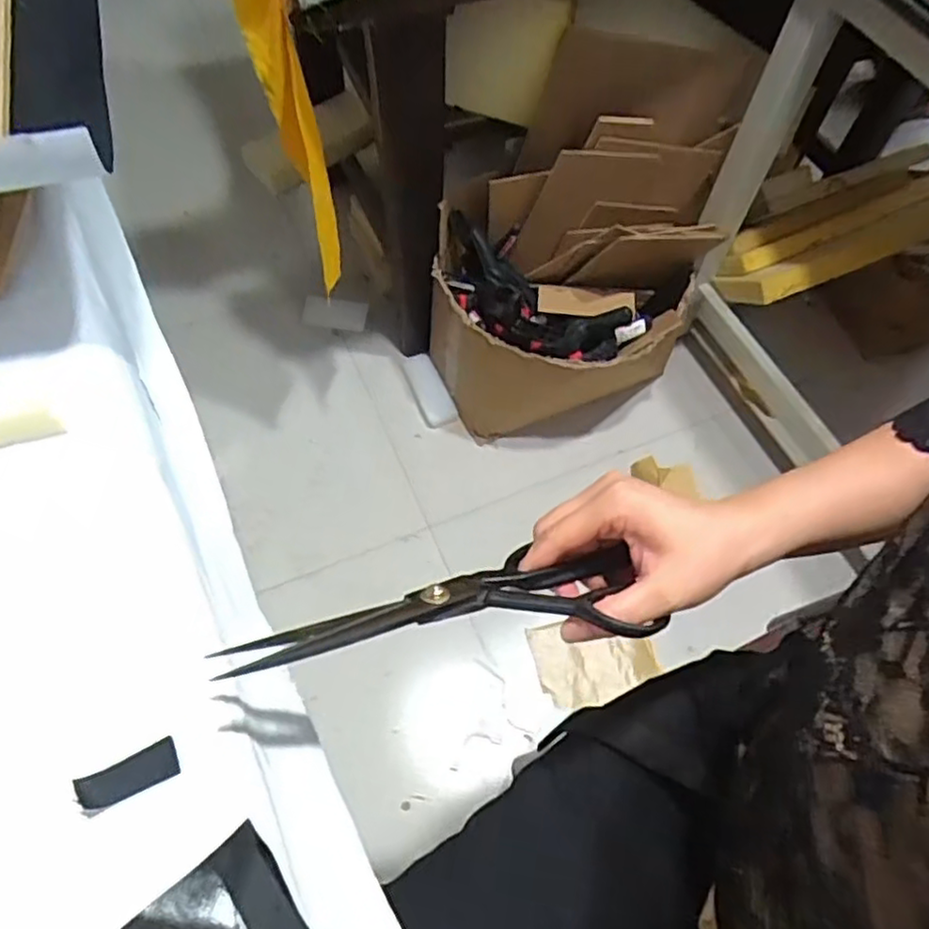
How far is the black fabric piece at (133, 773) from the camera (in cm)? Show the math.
Opposite edges: (76, 800), (177, 753)
True size across the line of sight ≈ 5.5 cm
Apparent size = √((177 − 76)² + (800 − 753)²) = 111 px
Focal length ≈ 680 px
Distance from the camera = focal length × true size ÷ apparent size = 680 × 5.5 ÷ 111 = 33.7 cm
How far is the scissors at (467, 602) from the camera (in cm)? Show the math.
Opposite edges: (213, 678), (661, 631)
True size across the line of sight ≈ 24.2 cm
Apparent size = √((661 − 213)² + (678 − 631)²) = 450 px
Distance from the camera = focal length × true size ÷ apparent size = 680 × 24.2 ÷ 450 = 36.6 cm
